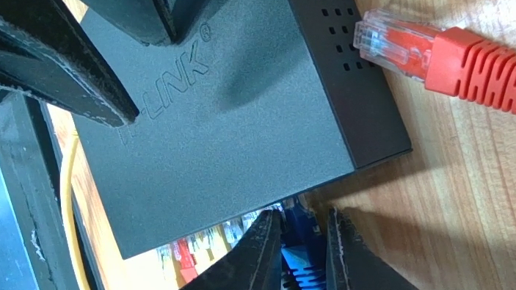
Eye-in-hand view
To center the gripper on the loose red plug near (401, 48), go left or right? right
The blue plug near (307, 274) is how far from the camera? Measure in centimeters. A rough figure will do. around 14 centimeters
do i go right to grab the sockets near (185, 254)? (Y/N) N
How far to go forward till I'm level with the loose red plug near (401, 48)? Measure in centimeters. A rough figure will do. around 1 centimeter
